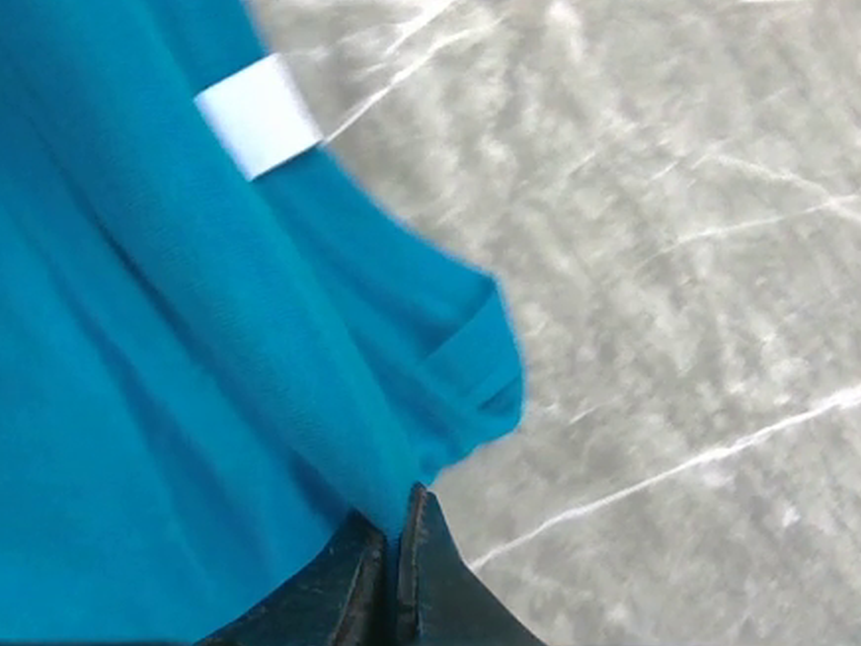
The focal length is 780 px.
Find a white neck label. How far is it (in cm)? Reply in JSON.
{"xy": [257, 115], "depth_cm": 21.4}
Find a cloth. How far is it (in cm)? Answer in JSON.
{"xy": [18, 299], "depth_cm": 17.7}
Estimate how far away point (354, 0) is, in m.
0.22
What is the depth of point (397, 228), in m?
0.23
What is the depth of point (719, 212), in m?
0.27
